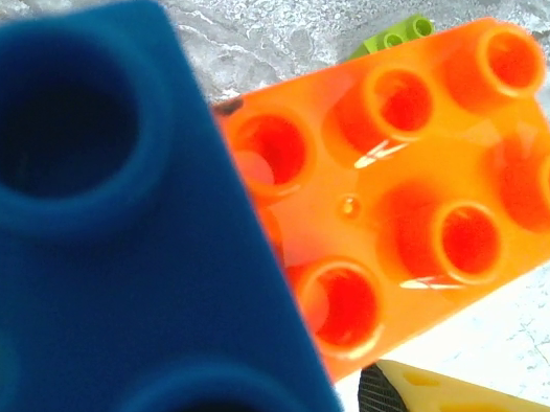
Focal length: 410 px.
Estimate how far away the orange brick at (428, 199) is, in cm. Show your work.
Actual size ≈ 3.0 cm
Edge pixels: (367, 57), (472, 301)
Size in the image = √((472 − 367)² + (301 − 57)²) = 266 px
Depth = focal length × actual size / size in the image = 410 × 3.0 / 266 = 4.6 cm
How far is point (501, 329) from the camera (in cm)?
17.0
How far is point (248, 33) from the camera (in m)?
0.166
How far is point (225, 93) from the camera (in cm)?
15.9
